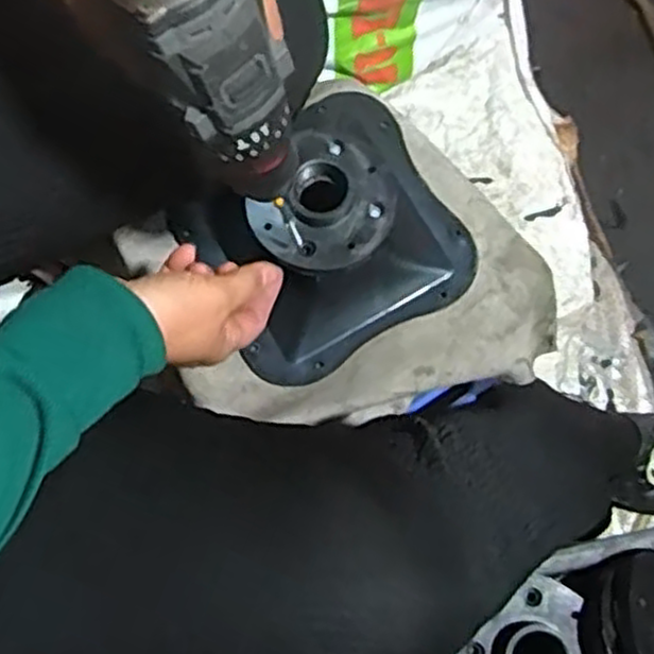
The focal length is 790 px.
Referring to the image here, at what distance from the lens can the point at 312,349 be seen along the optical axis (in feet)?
1.822

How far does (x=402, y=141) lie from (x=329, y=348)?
0.168 meters

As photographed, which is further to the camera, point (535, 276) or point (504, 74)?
point (504, 74)

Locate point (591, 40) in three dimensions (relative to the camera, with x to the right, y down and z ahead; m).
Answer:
(0.303, -0.328, 0.918)

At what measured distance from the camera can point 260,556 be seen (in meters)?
0.356

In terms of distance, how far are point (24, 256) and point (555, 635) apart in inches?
16.31

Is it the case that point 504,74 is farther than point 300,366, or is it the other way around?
point 504,74

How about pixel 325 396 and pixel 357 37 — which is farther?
pixel 357 37

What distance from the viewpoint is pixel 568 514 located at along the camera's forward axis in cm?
54.2

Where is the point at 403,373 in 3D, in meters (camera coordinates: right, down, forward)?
(0.053, 0.032, 0.550)

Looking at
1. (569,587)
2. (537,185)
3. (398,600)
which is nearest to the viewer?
(398,600)

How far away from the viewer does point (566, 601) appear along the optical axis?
1.681 feet

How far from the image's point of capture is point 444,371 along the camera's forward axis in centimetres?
54.9

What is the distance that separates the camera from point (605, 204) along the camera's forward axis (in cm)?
86.9

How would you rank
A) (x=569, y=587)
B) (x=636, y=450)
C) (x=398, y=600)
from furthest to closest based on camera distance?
1. (x=636, y=450)
2. (x=569, y=587)
3. (x=398, y=600)

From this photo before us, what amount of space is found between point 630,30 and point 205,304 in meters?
0.714

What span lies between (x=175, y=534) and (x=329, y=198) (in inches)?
9.74

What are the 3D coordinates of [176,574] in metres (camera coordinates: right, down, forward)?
(-0.070, 0.115, 0.363)

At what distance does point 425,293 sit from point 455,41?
0.430m

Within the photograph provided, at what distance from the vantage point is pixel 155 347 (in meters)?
0.406

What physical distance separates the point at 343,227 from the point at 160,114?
135mm

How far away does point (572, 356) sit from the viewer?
2.676 feet

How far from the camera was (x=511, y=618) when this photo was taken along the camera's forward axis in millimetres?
511
